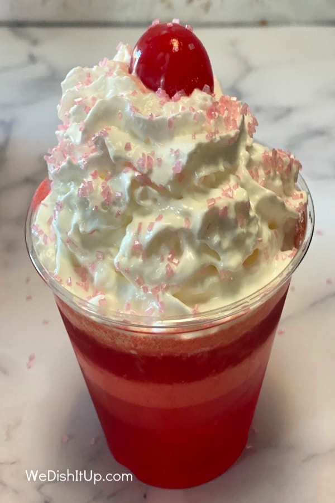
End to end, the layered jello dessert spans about 14.2cm.
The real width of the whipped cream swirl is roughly 7.8cm.
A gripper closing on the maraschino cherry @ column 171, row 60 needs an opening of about 2.2cm.
